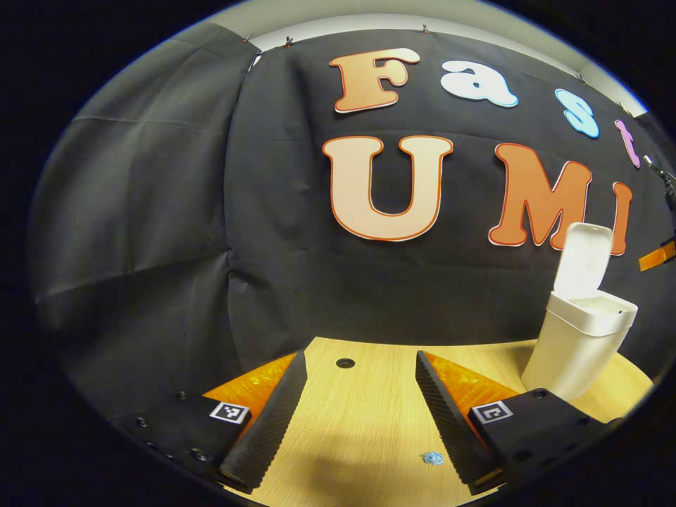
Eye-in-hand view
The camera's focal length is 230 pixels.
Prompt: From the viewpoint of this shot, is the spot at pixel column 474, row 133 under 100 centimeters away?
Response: Yes

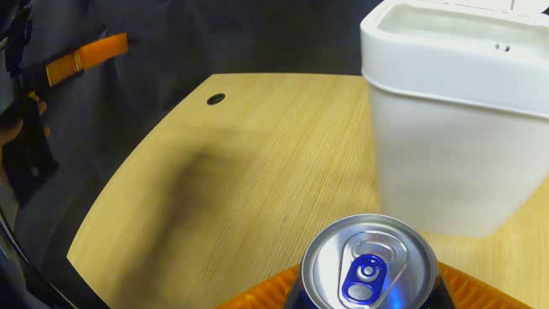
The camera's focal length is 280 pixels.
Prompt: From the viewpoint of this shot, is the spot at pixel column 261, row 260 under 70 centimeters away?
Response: Yes

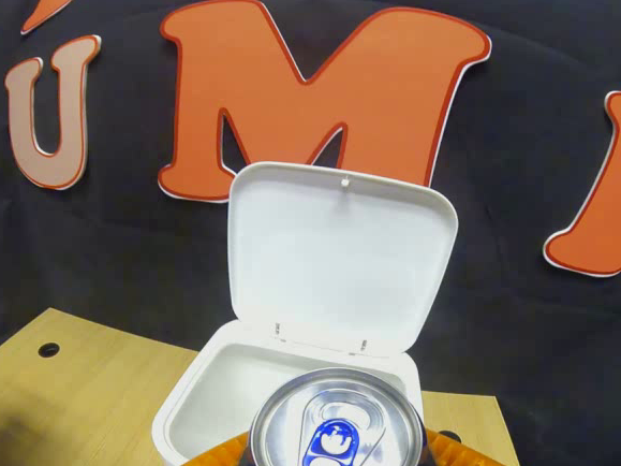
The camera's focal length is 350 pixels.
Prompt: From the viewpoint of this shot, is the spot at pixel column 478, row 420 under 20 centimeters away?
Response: No

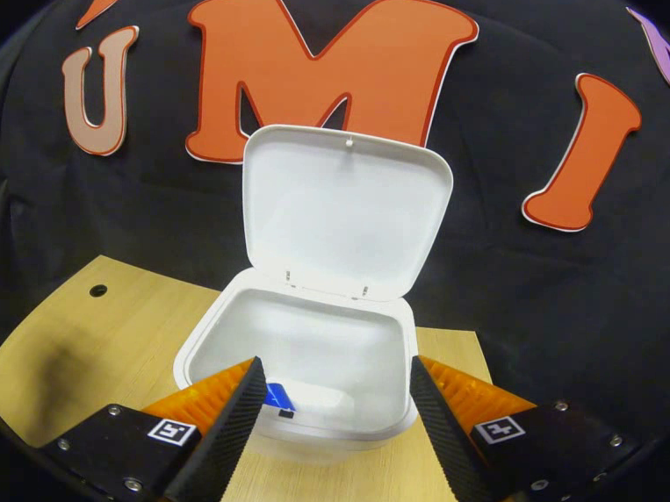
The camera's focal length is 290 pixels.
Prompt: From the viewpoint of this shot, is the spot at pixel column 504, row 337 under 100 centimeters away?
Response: Yes

